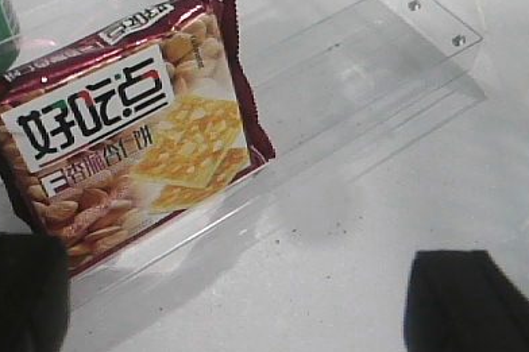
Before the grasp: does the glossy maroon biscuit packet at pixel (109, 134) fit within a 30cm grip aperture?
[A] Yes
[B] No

A

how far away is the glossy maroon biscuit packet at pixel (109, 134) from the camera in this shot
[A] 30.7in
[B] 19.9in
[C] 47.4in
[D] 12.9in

D

